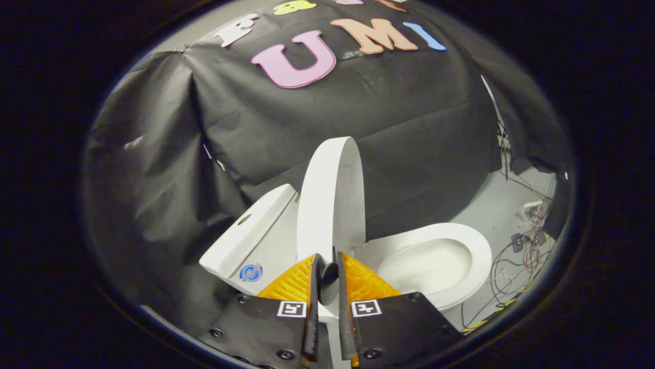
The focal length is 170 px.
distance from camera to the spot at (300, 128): 23 inches.
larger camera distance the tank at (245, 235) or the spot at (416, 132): The spot at (416, 132).
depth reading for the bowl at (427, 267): 16 inches.
